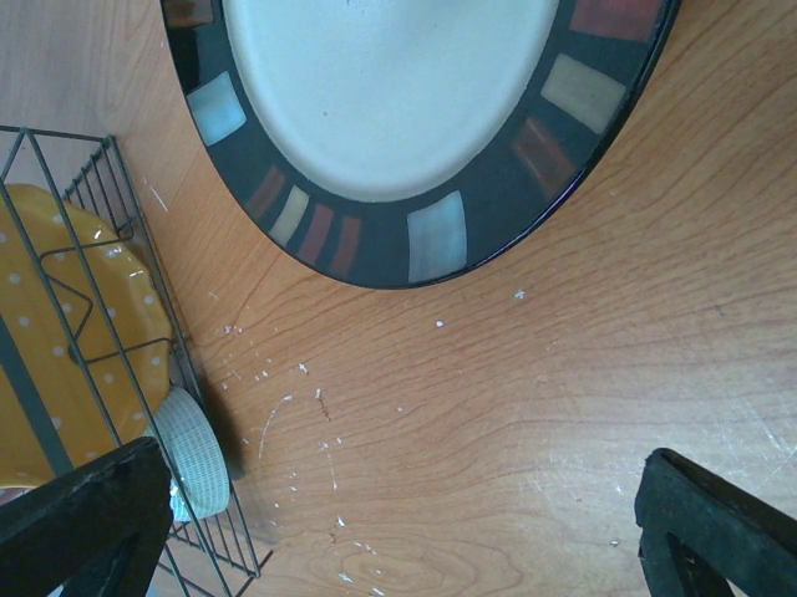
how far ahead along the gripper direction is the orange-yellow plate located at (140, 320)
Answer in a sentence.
Along the tool axis, the orange-yellow plate located at (140, 320) sits beyond the tool tip by 10.0 in.
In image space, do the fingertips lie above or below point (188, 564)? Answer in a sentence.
In the image, the fingertips are above point (188, 564).
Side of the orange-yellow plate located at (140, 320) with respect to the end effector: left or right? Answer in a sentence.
The orange-yellow plate located at (140, 320) lies to the gripper's left.
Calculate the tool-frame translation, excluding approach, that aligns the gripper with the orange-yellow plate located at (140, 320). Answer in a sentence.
The sideways and vertical offset from the gripper's axis to the orange-yellow plate located at (140, 320) is 8.2 in left and 4.7 in down.
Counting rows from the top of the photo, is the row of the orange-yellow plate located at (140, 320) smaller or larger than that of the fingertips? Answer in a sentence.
The row number is smaller for the orange-yellow plate located at (140, 320).
